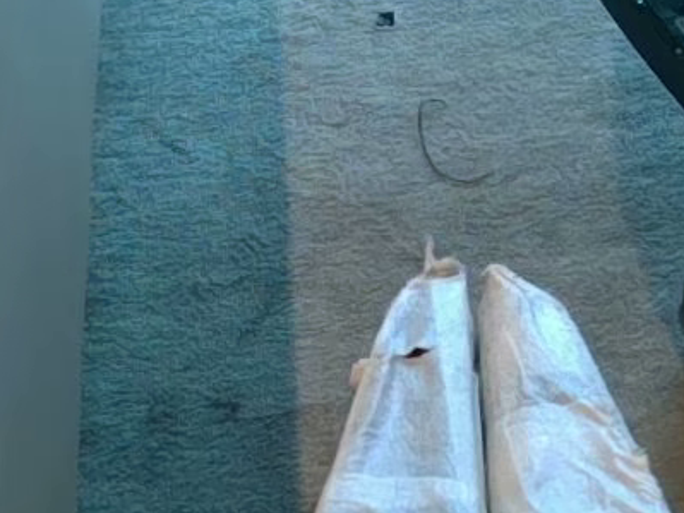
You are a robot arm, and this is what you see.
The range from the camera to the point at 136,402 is 838 mm.
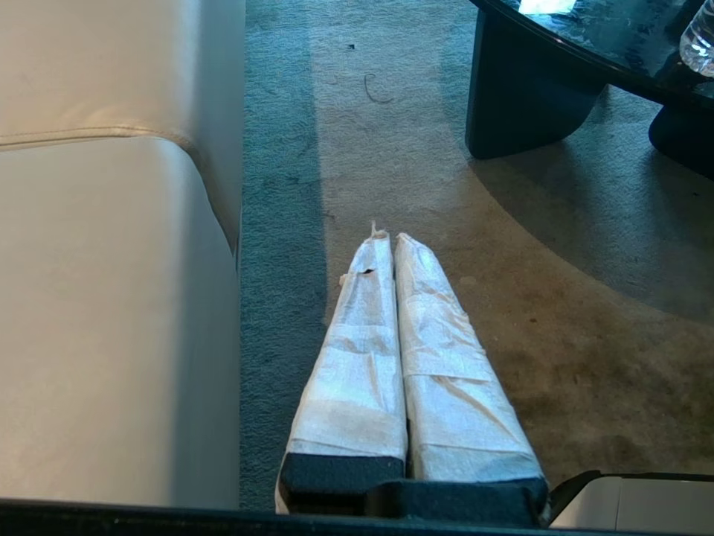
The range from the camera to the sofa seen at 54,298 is 336 mm.
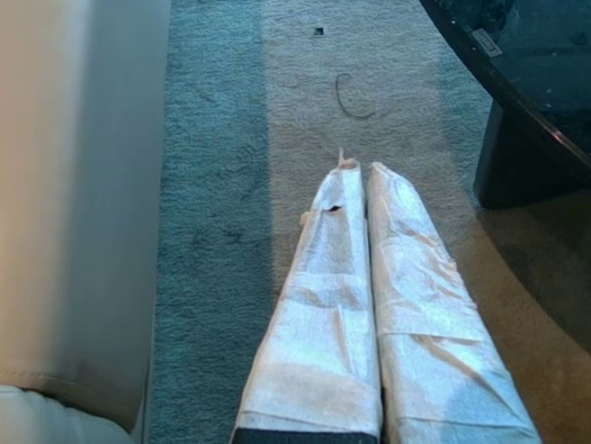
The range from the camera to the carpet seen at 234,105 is 957 mm.
